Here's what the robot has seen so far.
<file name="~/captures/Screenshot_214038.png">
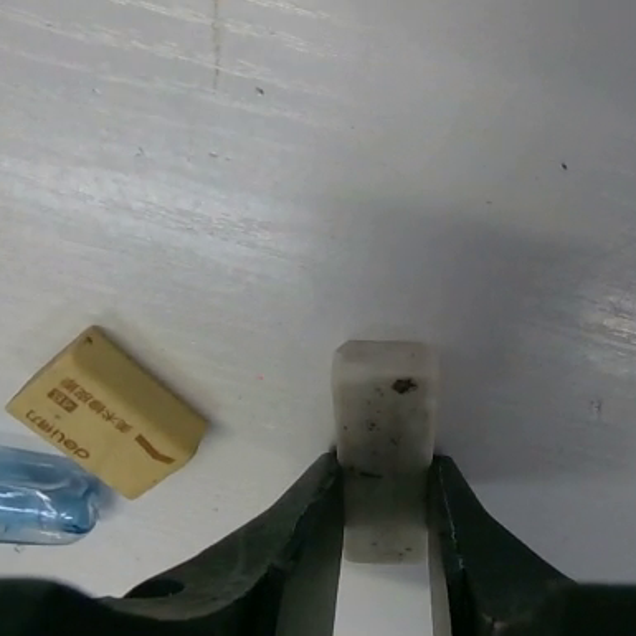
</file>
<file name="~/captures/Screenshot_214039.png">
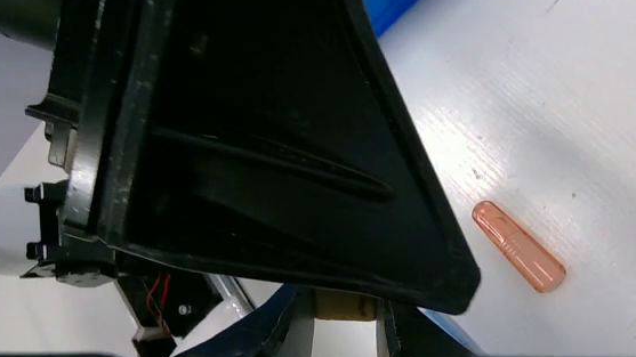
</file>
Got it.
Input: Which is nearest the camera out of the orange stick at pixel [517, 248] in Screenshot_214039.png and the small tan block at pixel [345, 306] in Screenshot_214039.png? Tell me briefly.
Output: Going with the small tan block.
